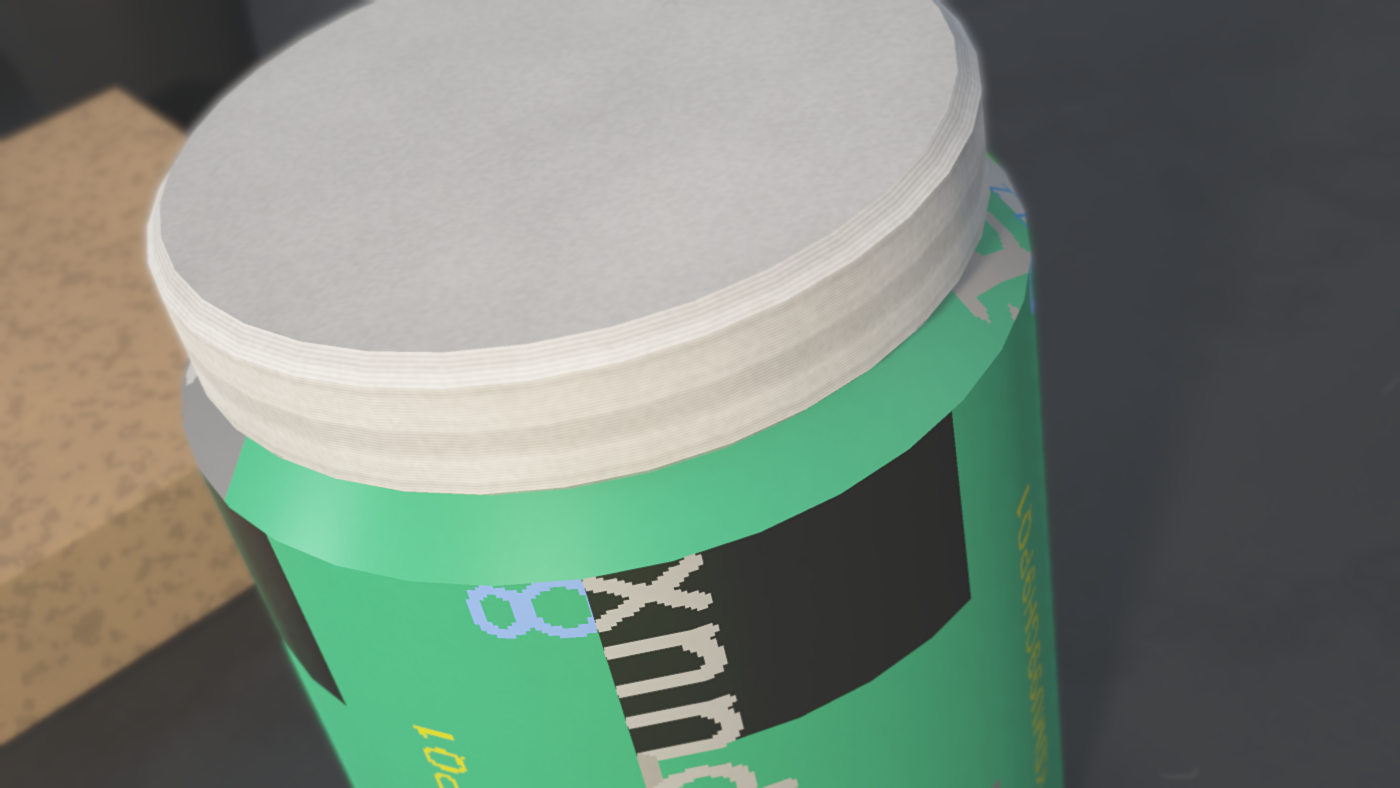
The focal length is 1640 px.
The distance from the jar at x=627, y=393 to the point at x=350, y=0 is 361 mm.
Of the pair the point at x=287, y=677 and the jar at x=627, y=393, the one farther out is the point at x=287, y=677.
Comparing how far the point at x=350, y=0 and the point at x=519, y=54 are from the camera, the nearer is the point at x=519, y=54.
The depth of the point at x=263, y=29 is 452 mm.
As far as I can tell, the point at x=838, y=535 is 138 mm from the camera.
